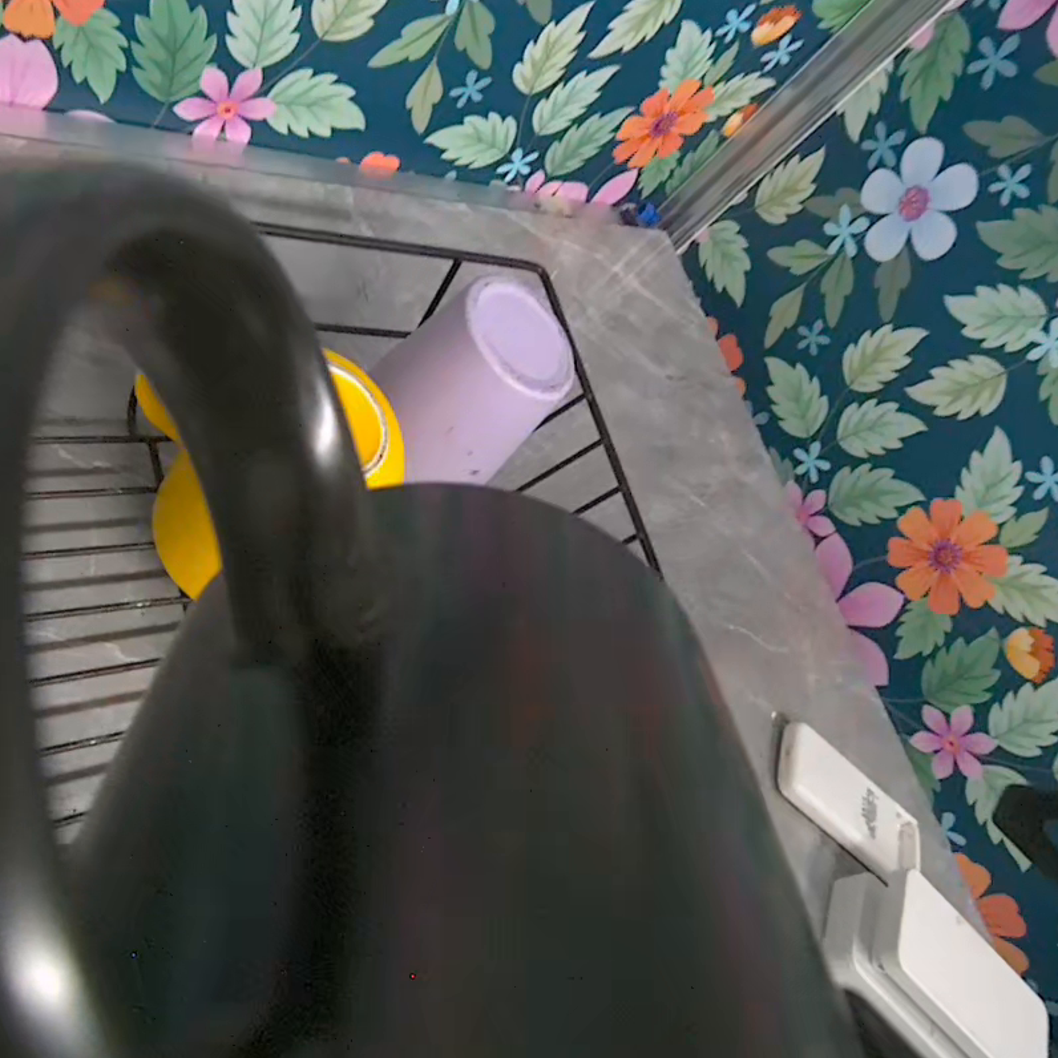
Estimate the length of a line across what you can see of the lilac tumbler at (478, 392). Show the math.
Physical span ≈ 6.4 cm
Opposite edges: (421, 325), (521, 443)
Span in pixels = √((521 − 421)² + (443 − 325)²) = 155 px
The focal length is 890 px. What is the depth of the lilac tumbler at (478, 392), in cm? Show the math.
Depth = focal length × physical span / span in pixels = 890 × 6.4 / 155 = 36.7 cm
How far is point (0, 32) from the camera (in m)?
0.463
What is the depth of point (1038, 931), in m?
0.698
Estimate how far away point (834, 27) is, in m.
0.703
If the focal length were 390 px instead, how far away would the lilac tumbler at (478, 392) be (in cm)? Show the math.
Depth = focal length × physical span / span in pixels = 390 × 6.4 / 155 = 16.1 cm
